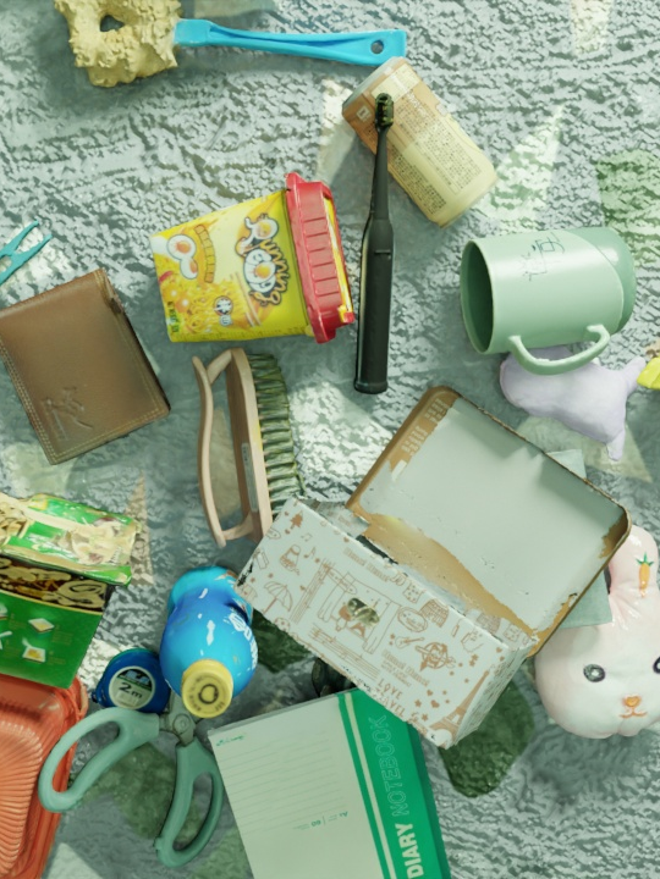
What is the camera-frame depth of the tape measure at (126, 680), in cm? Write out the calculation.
Opposite edges: (93, 691), (170, 691)
Real size across the view ≈ 5.9 cm
Size in the image = 170 − 93 = 77 px
Focal length ≈ 1120 px
Distance = focal length × real size / size in the image = 1120 × 5.9 / 77 = 85.8 cm
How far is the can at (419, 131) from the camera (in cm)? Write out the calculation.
Opposite edges: (366, 77), (471, 206)
Real size across the view ≈ 11.9 cm
Size in the image = √((471 − 366)² + (206 − 77)²) = 166 px
Distance = focal length × real size / size in the image = 1120 × 11.9 / 166 = 80.3 cm
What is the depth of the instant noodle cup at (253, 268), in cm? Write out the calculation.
Opposite edges: (151, 258), (343, 258)
Real size across the view ≈ 13.6 cm
Size in the image = 343 − 151 = 192 px
Distance = focal length × real size / size in the image = 1120 × 13.6 / 192 = 79.3 cm
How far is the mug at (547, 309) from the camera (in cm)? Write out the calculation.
Opposite edges: (460, 299), (635, 299)
Real size across the view ≈ 12.4 cm
Size in the image = 635 − 460 = 175 px
Distance = focal length × real size / size in the image = 1120 × 12.4 / 175 = 79.4 cm
